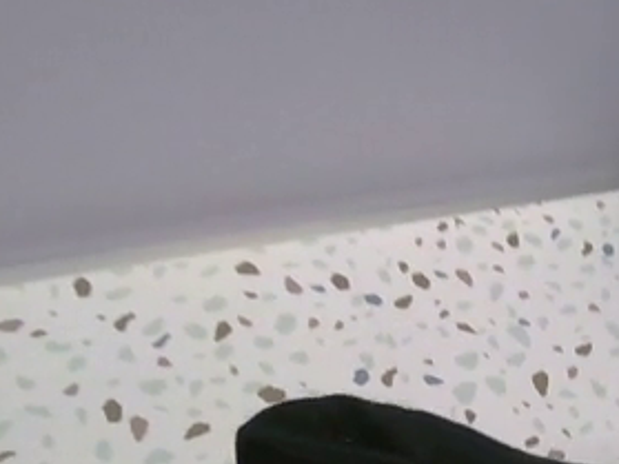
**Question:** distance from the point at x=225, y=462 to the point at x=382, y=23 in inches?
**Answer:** About 13.6 inches

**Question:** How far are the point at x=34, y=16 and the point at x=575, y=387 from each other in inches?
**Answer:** About 18.6 inches

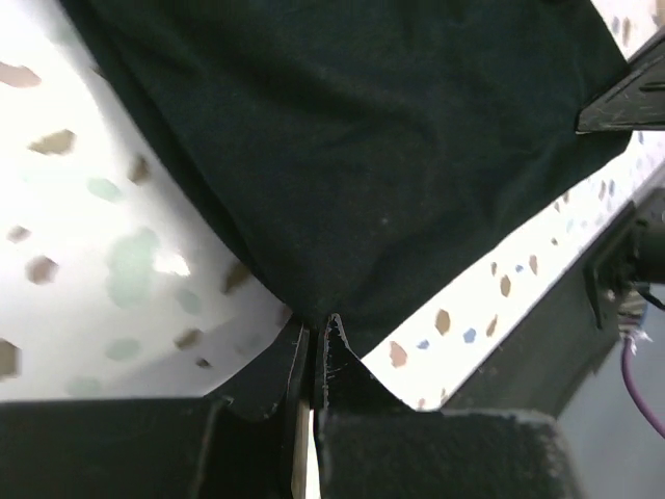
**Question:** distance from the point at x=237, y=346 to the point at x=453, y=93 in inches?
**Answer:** About 6.6 inches

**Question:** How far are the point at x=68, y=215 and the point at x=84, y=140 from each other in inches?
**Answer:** About 1.0 inches

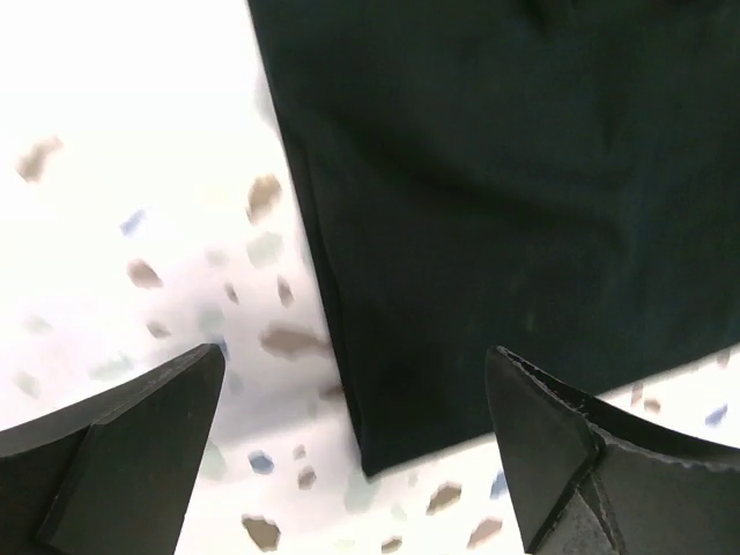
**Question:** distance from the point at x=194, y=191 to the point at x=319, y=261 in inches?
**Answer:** About 2.1 inches

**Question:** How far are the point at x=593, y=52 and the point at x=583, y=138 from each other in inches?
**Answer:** About 1.5 inches

